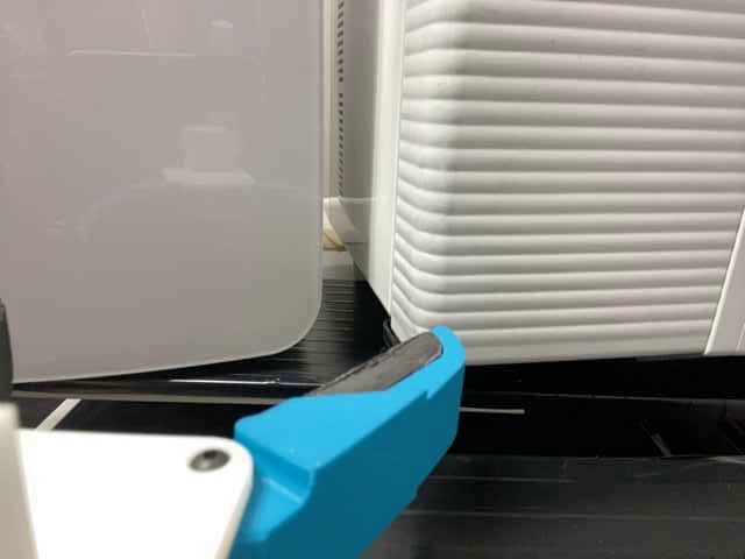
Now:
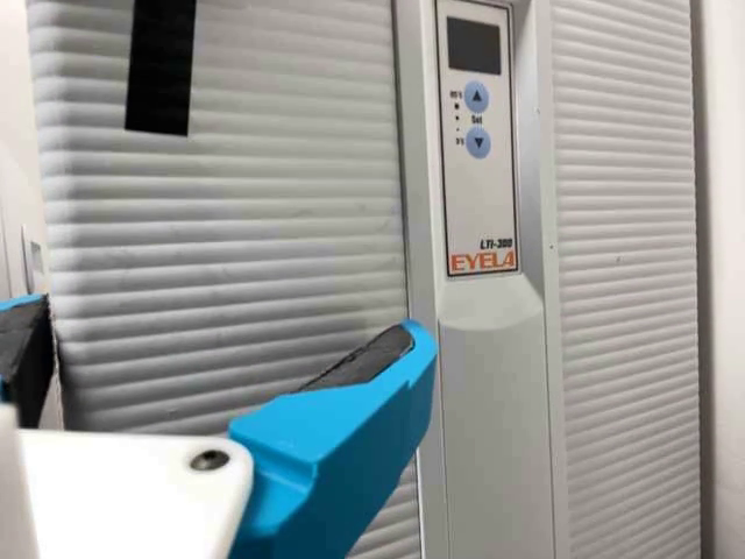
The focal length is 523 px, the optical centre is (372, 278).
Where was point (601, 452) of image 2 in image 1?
out of view
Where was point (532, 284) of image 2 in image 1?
out of view
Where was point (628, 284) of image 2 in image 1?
out of view
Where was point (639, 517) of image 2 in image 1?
out of view
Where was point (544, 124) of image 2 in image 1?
out of view
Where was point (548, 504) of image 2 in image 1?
out of view
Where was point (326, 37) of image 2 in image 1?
out of view
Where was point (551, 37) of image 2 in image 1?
out of view
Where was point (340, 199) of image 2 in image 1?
out of view
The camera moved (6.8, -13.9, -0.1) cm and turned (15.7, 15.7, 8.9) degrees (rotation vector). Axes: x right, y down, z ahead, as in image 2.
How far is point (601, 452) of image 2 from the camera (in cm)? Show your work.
In image 1: out of view, so can't triangulate
Depth ~ 26.0 cm
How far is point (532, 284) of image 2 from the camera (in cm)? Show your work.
In image 1: out of view, so can't triangulate
Depth ~ 23.7 cm
